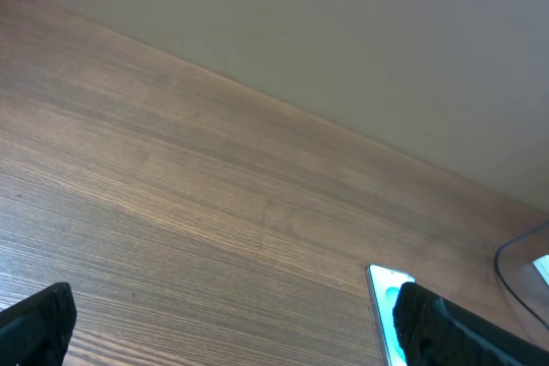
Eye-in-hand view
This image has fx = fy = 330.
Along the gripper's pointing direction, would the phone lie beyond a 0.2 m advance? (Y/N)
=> Y
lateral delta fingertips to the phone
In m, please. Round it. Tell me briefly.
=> Around 0.18 m to the right.
